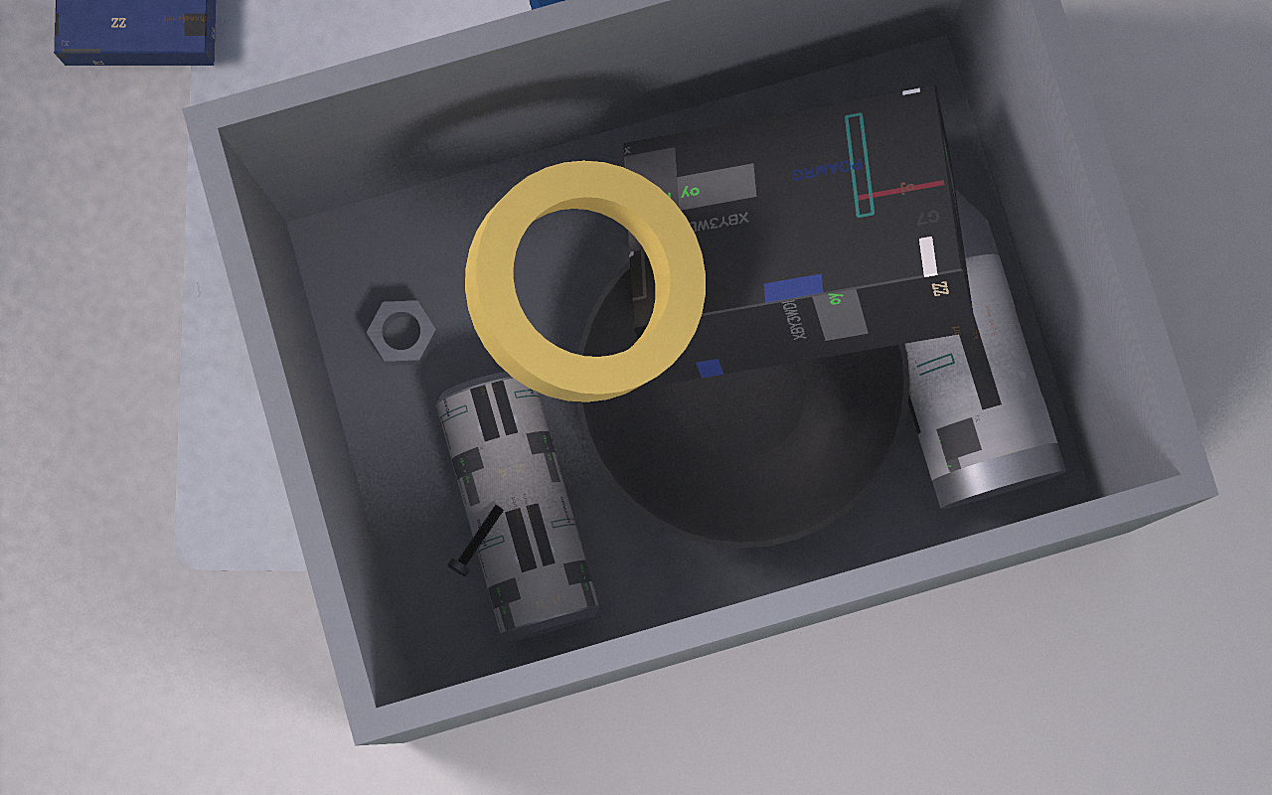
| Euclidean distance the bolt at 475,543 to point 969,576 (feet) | 0.8 |
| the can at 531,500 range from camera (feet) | 4.3 |
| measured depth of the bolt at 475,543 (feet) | 4.2 |
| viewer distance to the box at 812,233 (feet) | 4.0 |
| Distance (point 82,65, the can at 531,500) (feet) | 1.2 |
